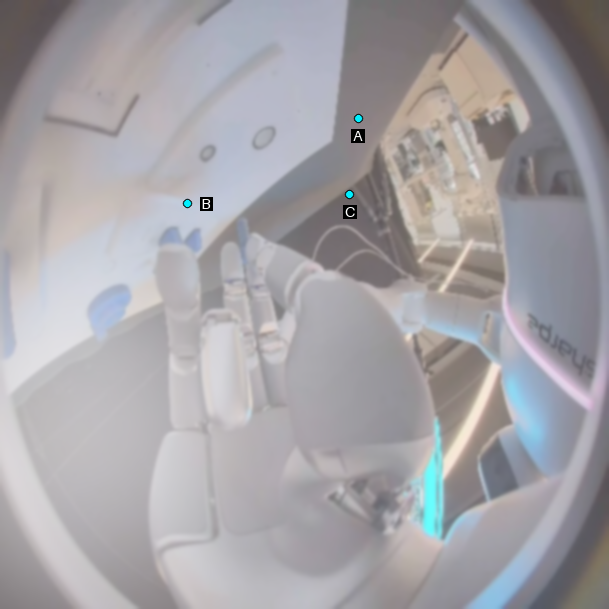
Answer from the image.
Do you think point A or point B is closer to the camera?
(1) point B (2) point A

(1)

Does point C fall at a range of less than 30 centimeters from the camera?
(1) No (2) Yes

(1)

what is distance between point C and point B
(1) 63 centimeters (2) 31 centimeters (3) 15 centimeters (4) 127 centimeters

(1)

